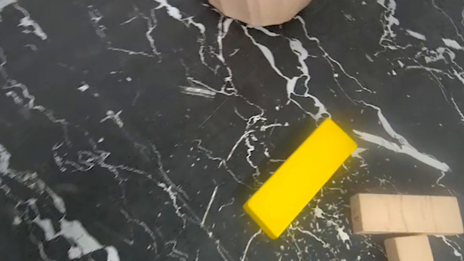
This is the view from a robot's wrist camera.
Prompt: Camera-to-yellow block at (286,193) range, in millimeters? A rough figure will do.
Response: 224 mm

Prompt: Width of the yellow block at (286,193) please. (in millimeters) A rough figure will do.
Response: 30 mm

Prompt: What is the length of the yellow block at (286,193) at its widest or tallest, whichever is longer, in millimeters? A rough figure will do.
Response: 91 mm

